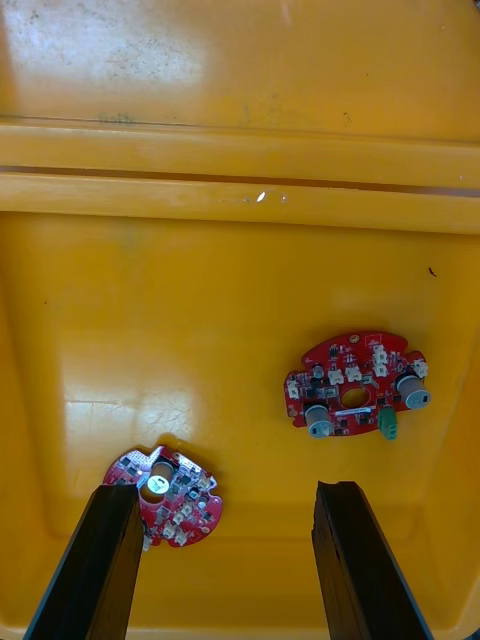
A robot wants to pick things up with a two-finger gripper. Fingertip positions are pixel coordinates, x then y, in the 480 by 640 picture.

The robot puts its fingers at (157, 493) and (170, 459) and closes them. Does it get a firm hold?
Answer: Yes

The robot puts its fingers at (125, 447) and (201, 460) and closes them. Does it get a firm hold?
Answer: No

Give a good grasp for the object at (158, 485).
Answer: [[133, 472], [187, 479]]

